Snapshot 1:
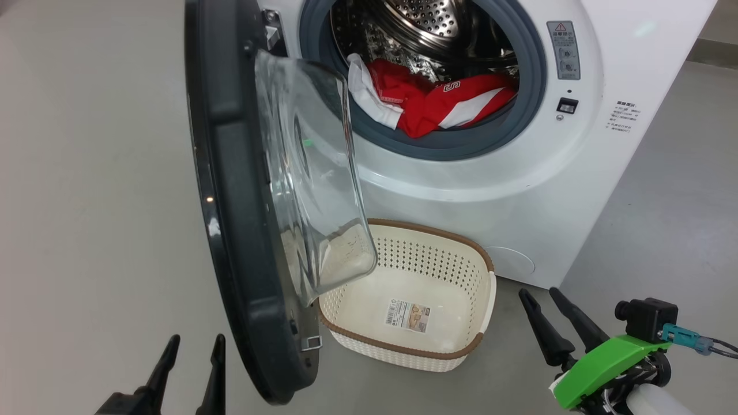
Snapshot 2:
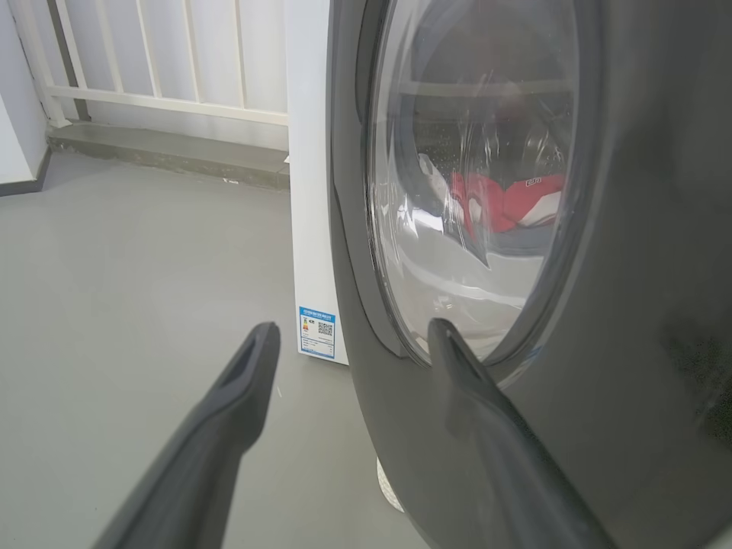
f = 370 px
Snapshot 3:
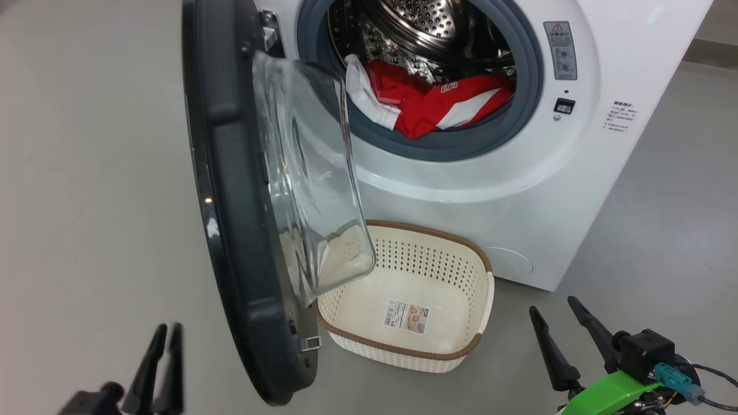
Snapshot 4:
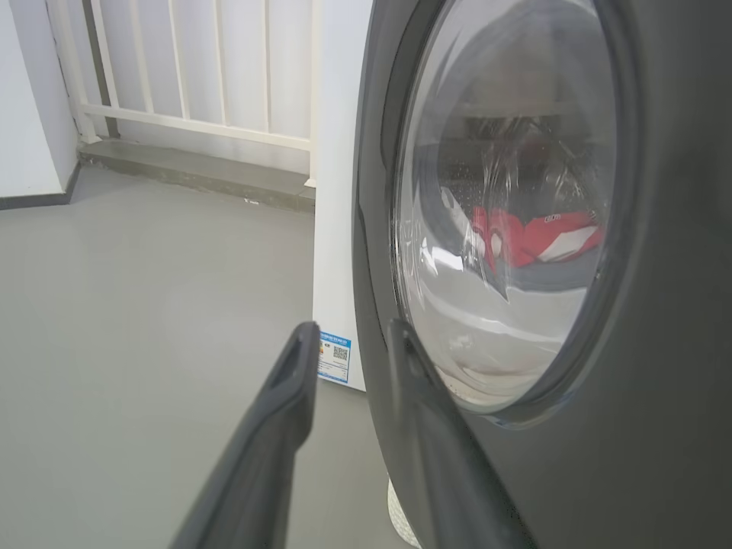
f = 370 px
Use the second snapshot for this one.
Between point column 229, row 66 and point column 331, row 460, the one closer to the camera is point column 331, row 460.
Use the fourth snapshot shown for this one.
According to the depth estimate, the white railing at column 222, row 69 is 112.5 cm from the camera.
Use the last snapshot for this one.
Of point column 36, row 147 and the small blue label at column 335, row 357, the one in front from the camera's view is the small blue label at column 335, row 357.
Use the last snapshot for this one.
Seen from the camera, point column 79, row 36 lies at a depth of 112.4 cm.
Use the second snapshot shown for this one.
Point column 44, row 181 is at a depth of 104.6 cm.
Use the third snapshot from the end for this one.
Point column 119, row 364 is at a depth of 59.2 cm.
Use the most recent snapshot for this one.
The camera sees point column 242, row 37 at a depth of 107.0 cm.
